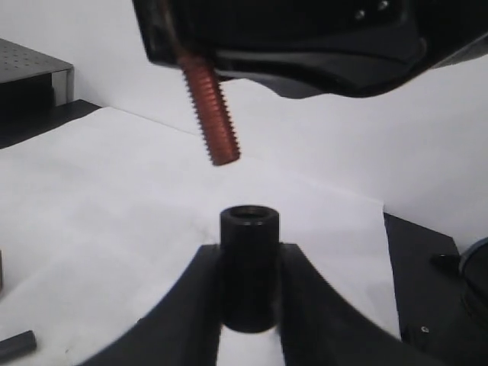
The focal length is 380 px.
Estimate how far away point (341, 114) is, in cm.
58.7
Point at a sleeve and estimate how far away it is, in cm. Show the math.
Position in the image: (249, 268)
Endpoints: (250, 205), (250, 332)
Span in pixels = 332 - 205 = 127 px
Physical span: about 3.7 cm
Depth = focal length * physical span / span in pixels = 380 * 3.7 / 127 = 11.1 cm
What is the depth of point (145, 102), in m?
0.69
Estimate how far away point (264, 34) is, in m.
0.10
